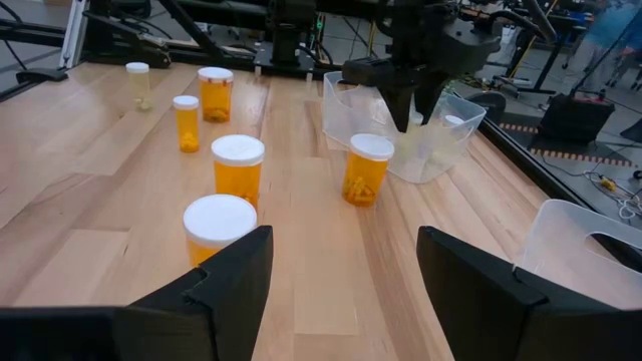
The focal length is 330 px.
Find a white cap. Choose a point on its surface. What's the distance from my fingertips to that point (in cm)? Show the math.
Where the fingertips would meet: pixel (351, 237), depth ~ 10.9 cm
White cap: pixel (219, 217), depth ~ 21.3 cm
Forward = object depth - fingertip depth = 21.3 - 10.9 = 10.4 cm
Right of the fingertips ~ -7.7 cm
Down from the fingertips ~ 0.4 cm
Distance = sqrt(forward**2 + right**2 + down**2) = sqrt(10.4**2 + (-7.7)**2 + 0.4**2) = 12.9 cm
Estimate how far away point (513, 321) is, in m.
0.062
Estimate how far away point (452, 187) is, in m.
0.415
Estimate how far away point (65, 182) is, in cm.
32.2
